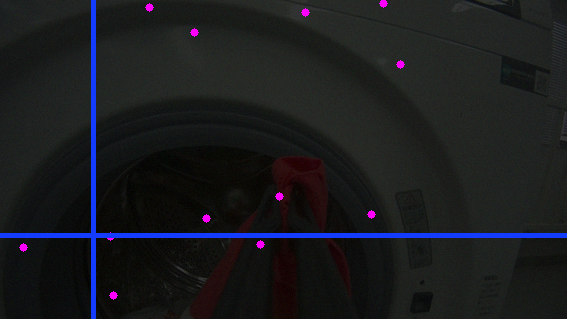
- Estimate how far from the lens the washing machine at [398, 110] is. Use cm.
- 17 centimetres, roughly.
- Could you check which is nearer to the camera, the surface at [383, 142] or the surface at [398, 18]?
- Pretty sure it's the surface at [398, 18].
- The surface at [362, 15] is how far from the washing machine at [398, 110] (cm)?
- Roughly 7 centimetres.
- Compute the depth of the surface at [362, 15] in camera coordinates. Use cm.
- Maybe 14 centimetres.
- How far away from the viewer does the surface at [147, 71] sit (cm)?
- Close to 15 centimetres.
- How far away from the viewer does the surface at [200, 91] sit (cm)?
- 16 centimetres or so.
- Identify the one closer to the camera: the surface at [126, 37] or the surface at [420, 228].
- That's the surface at [126, 37].
